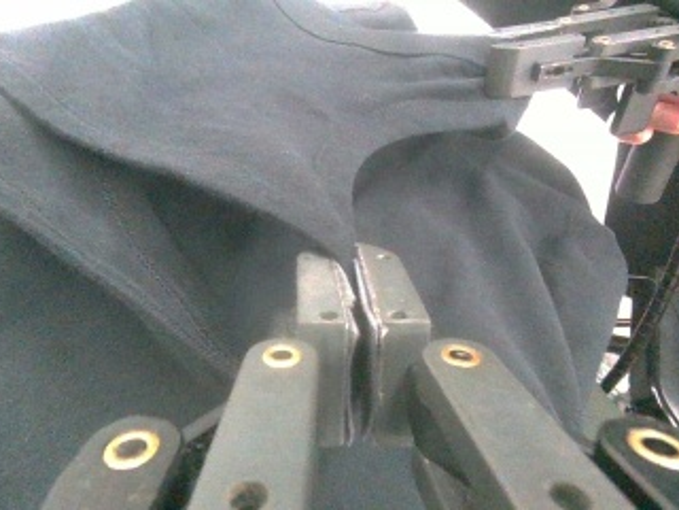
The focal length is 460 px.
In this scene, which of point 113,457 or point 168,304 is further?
point 168,304

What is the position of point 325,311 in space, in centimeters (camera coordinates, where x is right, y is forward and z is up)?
(-0.3, 8.1, -1.0)

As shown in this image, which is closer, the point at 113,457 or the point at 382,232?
the point at 113,457

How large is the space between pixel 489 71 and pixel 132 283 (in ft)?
0.620

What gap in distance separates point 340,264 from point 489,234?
0.125m

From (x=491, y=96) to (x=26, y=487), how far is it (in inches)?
8.98

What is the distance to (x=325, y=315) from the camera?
0.263 feet

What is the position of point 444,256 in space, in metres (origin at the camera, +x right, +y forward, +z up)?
(0.043, 0.197, 0.000)

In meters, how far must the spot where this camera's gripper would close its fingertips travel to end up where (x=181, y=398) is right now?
0.053

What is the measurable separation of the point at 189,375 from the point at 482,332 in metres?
0.112

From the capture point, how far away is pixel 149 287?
0.110 m

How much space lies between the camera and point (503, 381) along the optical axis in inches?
2.58

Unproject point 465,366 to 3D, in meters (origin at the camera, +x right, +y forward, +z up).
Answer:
(0.018, 0.068, -0.016)

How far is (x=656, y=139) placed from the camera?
26.7 centimetres

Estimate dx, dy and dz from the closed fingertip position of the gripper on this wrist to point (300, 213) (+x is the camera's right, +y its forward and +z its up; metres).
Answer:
(-0.010, 0.006, 0.018)

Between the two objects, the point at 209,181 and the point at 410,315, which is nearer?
the point at 410,315

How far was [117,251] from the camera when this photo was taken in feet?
0.363

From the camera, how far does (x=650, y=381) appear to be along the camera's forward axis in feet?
2.488

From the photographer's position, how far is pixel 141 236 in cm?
11.9

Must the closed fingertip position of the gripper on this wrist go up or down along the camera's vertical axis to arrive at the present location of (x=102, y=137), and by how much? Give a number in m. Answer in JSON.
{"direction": "up", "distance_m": 0.040}

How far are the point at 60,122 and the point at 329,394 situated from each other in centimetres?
9.8

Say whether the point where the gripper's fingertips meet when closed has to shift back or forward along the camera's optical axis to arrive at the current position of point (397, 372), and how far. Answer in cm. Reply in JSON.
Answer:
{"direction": "back", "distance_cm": 3.6}

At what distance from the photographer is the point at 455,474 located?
65 mm

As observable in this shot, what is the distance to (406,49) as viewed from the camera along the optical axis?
22.2 centimetres

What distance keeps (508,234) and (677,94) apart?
0.103m

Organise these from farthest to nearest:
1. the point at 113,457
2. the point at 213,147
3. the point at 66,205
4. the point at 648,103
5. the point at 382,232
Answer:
the point at 648,103 > the point at 382,232 > the point at 213,147 > the point at 66,205 > the point at 113,457

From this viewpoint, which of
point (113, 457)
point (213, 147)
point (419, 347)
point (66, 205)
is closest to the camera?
point (113, 457)
